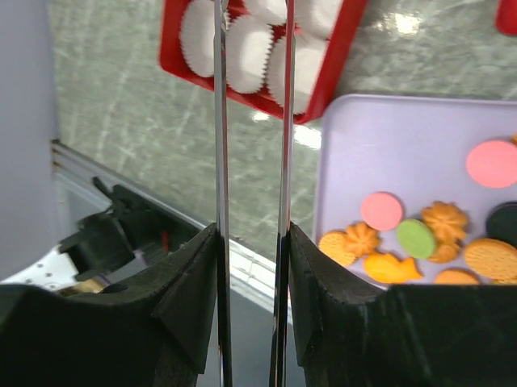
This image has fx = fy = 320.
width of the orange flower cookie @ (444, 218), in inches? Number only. 1.7
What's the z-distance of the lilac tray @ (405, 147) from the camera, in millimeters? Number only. 327
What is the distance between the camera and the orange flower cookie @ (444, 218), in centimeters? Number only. 31.4
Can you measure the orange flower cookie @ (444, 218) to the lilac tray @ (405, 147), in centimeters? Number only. 8.1
